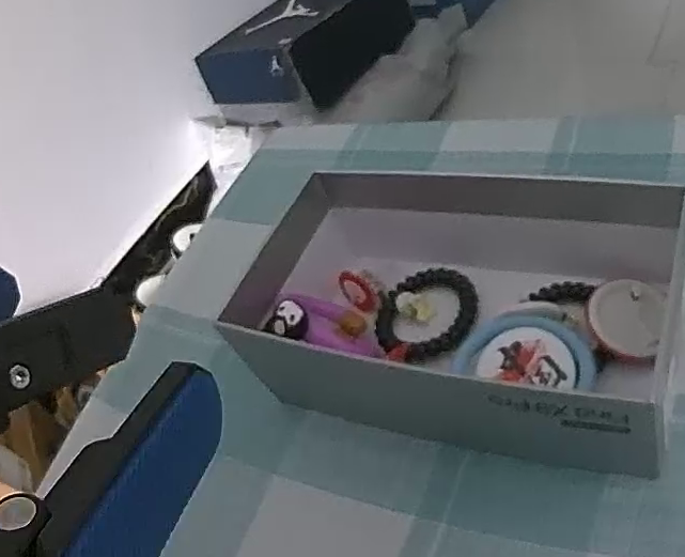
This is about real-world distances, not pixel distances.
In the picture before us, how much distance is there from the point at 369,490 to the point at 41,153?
91.9 centimetres

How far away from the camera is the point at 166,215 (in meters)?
1.173

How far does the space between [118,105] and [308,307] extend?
0.899 meters

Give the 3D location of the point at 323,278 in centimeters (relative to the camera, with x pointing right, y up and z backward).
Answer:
(-1.0, 0.0, -33.6)

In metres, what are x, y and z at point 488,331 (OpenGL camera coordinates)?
(0.061, -0.023, -0.273)

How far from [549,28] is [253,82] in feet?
2.113

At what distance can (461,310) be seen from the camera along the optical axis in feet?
0.990

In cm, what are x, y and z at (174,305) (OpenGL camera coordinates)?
(-10.3, -1.8, -39.7)

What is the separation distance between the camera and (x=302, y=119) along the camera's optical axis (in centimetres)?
110.6

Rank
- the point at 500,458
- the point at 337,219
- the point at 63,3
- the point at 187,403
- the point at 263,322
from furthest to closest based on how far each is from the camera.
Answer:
the point at 63,3, the point at 337,219, the point at 263,322, the point at 500,458, the point at 187,403

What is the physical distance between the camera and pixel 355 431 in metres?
0.291

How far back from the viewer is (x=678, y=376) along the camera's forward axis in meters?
0.239

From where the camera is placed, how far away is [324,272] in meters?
0.336

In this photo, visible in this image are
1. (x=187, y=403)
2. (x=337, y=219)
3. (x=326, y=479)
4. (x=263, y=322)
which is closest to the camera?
(x=187, y=403)

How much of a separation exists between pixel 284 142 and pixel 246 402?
0.215 m

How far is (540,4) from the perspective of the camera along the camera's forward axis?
134.6 cm

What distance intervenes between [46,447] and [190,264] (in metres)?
0.597

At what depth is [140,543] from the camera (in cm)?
8.8

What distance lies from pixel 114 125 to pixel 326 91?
14.83 inches

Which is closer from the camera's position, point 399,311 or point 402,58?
point 399,311

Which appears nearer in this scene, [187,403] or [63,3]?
[187,403]

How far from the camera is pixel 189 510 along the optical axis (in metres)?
0.295
